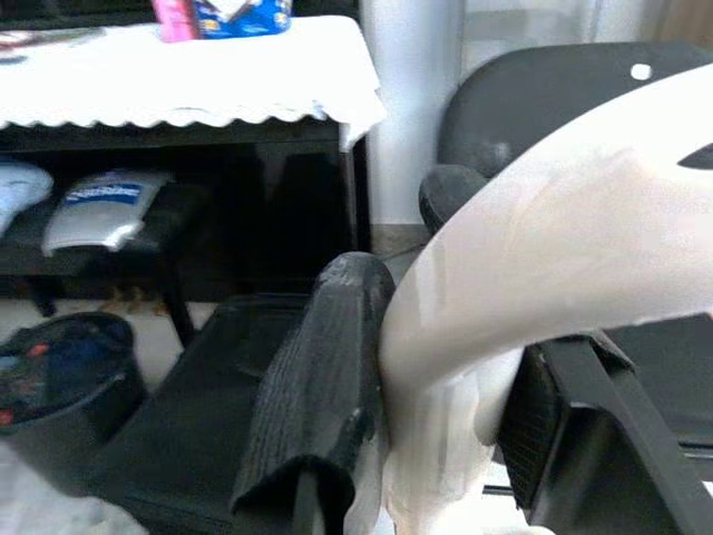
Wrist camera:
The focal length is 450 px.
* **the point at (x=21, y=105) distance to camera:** 72 centimeters
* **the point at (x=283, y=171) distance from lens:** 98 centimeters
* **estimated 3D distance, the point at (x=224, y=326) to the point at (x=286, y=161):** 38 centimeters
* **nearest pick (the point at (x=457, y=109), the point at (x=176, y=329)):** the point at (x=457, y=109)
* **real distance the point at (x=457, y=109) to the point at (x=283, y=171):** 46 centimeters
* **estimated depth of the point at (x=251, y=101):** 68 centimeters
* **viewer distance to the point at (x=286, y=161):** 96 centimeters
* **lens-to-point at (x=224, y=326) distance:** 95 centimeters
